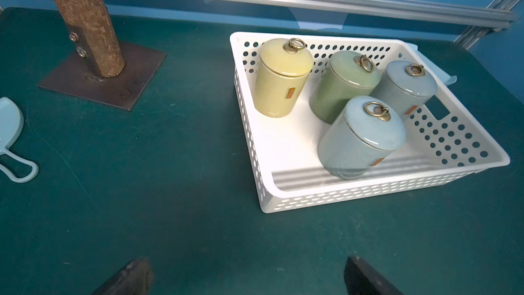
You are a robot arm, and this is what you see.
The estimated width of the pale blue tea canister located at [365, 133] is 74 mm.
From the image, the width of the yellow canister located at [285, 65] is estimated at 69 mm.
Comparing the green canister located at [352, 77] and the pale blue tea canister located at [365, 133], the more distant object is the green canister.
